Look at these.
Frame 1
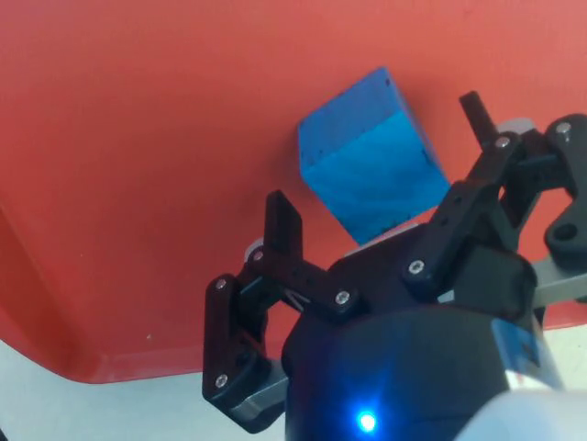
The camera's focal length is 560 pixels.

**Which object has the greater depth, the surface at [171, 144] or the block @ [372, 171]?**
The surface at [171, 144].

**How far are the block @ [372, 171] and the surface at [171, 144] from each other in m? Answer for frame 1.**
~0.106 m.

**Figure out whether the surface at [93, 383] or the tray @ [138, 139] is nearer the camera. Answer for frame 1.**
The tray @ [138, 139].

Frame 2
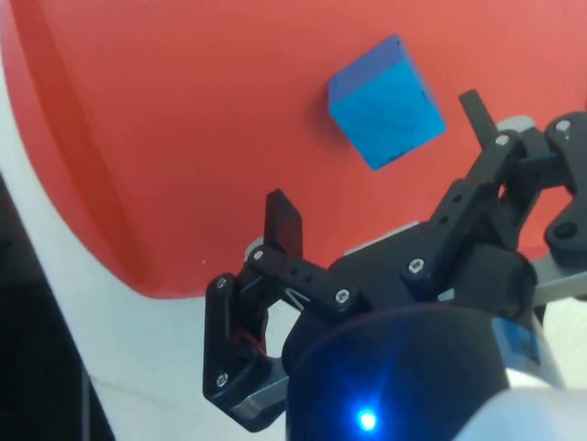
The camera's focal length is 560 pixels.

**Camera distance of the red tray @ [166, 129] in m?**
~0.374 m.

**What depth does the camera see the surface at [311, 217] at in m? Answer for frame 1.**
~0.305 m.

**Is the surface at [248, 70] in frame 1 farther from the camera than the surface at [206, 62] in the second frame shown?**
No.

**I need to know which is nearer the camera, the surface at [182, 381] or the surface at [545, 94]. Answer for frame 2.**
The surface at [545, 94].

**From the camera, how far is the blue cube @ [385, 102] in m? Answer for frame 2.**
~0.304 m.

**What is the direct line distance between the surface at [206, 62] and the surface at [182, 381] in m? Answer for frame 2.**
~0.312 m.

